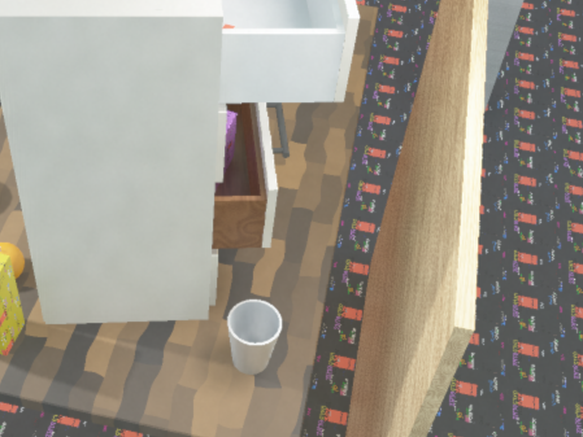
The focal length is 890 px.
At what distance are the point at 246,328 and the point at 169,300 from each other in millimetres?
120

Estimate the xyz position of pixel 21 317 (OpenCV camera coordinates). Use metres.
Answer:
(-0.396, 0.145, 1.295)

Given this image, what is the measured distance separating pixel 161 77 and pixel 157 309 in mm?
451

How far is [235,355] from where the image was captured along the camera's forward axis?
1.272m

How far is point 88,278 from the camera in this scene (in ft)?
4.081

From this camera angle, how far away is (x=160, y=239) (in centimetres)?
119.6

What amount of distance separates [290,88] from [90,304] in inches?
18.68

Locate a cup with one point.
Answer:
(255, 330)

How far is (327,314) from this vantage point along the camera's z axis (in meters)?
2.446

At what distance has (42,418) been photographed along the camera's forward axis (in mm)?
2160

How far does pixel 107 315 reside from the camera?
1.319 meters

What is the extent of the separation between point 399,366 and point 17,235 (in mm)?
637

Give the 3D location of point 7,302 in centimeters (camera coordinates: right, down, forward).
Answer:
(-39.6, 11.8, 122.6)

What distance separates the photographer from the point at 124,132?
1.039 m

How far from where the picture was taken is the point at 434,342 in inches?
40.88
